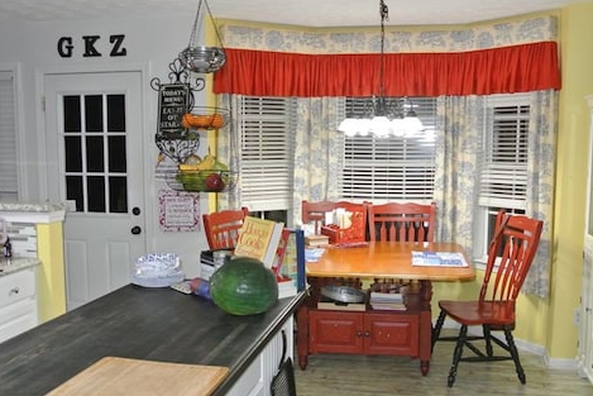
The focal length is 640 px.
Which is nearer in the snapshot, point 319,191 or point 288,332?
point 288,332

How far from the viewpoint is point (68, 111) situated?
195 inches

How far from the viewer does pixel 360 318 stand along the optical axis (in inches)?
157

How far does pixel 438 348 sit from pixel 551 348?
0.79 meters

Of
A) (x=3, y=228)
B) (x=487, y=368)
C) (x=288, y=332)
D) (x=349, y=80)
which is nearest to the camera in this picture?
(x=288, y=332)

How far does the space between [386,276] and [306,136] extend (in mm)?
1769

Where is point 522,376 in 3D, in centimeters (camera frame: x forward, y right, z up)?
(390, 141, -111)

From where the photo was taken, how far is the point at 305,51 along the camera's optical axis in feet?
16.3

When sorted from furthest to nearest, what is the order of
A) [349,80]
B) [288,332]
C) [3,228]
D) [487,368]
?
[349,80]
[487,368]
[3,228]
[288,332]

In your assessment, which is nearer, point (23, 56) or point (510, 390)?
point (510, 390)

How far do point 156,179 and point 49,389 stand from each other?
132 inches

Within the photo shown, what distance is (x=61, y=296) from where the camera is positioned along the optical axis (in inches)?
137

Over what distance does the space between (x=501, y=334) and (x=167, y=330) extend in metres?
3.58

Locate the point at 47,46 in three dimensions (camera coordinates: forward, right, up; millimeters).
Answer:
(4911, -1888, 1149)

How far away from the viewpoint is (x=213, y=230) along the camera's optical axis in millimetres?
4154

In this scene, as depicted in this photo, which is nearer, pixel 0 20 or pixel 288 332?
pixel 288 332

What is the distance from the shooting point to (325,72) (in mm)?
4922

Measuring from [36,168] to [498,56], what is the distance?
11.8 feet

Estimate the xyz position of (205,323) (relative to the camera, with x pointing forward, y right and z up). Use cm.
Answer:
(205, -29, -41)

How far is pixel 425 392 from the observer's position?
379 centimetres

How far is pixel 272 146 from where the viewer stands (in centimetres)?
512

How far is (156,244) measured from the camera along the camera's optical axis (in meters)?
4.85

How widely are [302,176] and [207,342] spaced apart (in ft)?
10.8
